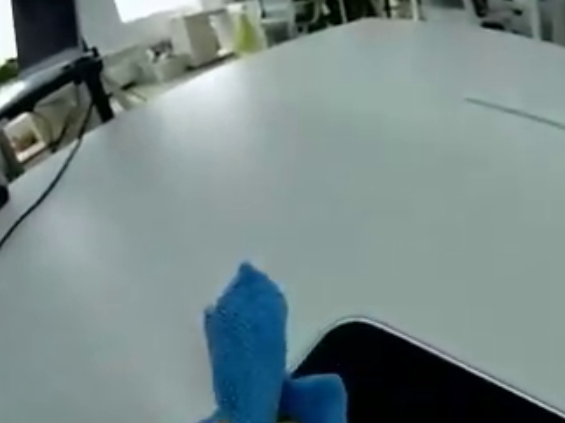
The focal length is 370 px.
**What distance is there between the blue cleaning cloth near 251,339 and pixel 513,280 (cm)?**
Straight line: 14.6 cm.

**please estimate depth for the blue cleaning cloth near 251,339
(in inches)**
Somewhere near 4.2 in.

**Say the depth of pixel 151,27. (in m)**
Estimated at 4.148 m.

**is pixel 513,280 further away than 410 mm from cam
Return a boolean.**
False

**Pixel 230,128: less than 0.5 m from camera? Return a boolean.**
True

